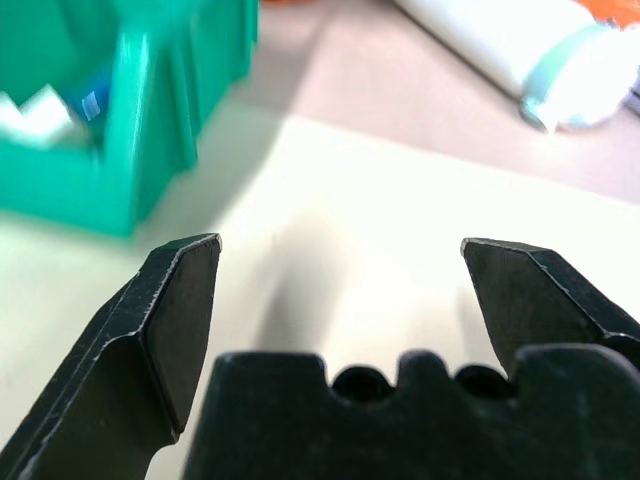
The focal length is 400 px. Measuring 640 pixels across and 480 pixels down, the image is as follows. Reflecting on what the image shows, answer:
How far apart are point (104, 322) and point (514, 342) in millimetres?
75

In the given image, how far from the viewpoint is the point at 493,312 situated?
8.8 centimetres

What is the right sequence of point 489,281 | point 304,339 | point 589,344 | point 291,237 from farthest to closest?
point 291,237
point 304,339
point 489,281
point 589,344

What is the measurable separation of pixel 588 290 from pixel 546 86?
19.6 cm

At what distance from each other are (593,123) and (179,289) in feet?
0.921

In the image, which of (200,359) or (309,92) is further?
(309,92)

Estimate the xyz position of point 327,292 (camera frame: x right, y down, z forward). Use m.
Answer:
(0.004, 0.019, 0.146)

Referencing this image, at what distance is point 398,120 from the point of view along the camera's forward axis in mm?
228

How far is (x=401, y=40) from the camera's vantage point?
0.291 m

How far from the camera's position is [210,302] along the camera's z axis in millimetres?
90

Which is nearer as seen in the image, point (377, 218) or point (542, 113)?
point (377, 218)

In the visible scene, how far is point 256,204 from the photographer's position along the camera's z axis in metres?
0.170

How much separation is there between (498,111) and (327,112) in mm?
113

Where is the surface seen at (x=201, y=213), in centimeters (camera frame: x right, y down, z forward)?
(-4.7, -1.1, 16.3)

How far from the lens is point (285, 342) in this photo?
0.433 ft

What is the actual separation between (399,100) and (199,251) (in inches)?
7.74

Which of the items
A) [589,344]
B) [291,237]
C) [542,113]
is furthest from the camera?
[542,113]

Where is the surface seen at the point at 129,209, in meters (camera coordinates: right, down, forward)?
(-0.061, -0.010, 0.129)

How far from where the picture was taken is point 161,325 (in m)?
0.063

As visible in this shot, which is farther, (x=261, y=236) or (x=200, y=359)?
(x=261, y=236)

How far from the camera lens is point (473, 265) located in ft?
0.323

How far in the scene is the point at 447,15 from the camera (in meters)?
0.246

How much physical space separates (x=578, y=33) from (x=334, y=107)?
0.444 ft
